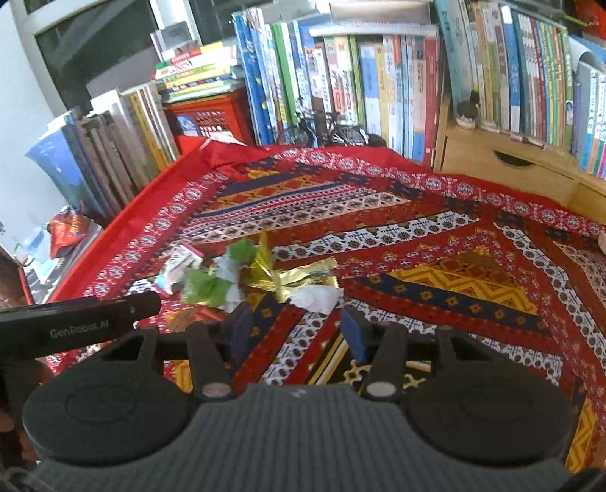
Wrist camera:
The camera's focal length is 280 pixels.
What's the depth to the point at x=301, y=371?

That's 10.6 in.

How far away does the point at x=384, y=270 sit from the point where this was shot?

Maybe 13.2 in.

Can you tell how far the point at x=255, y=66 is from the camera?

About 17.1 in.

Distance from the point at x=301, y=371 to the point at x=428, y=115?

Looks like 16.2 in.

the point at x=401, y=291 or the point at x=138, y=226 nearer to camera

The point at x=401, y=291 is in front.

